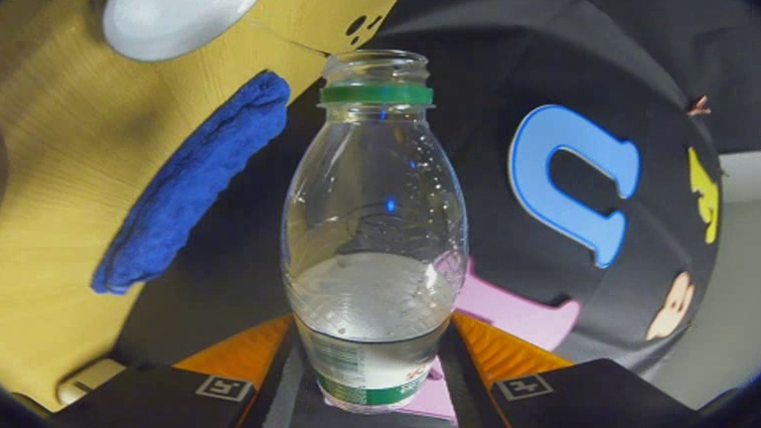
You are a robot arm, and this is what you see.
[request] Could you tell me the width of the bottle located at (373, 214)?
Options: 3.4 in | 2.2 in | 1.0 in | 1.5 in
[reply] 2.2 in
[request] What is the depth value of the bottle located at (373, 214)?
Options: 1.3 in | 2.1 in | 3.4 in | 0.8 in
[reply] 3.4 in
